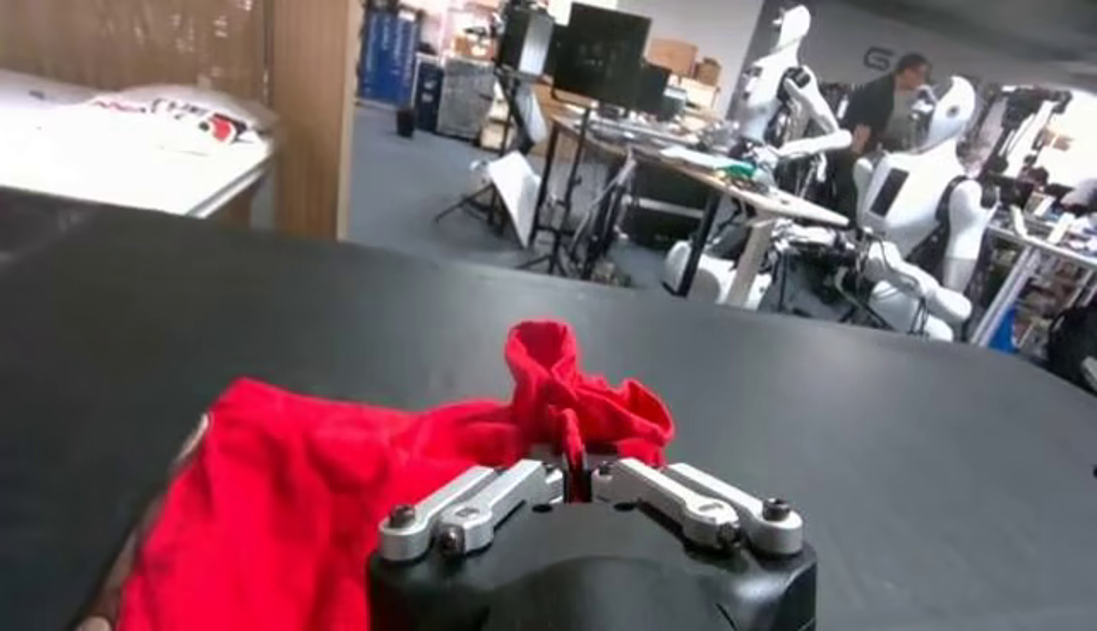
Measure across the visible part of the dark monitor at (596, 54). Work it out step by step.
True size ~ 31.1 cm
Edge pixels: (562, 47), (639, 63)
Size in pixels = sqrt((639 - 562)**2 + (63 - 47)**2) = 79 px
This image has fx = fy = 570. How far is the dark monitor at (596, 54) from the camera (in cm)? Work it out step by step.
Distance from the camera = focal length * true size / size in pixels = 570 * 31.1 / 79 = 224.4 cm
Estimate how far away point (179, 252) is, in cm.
49.9
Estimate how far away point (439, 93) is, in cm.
621.3
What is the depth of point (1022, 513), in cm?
44.8
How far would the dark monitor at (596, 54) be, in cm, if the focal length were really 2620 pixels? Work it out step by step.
Distance from the camera = focal length * true size / size in pixels = 2620 * 31.1 / 79 = 1031.4 cm
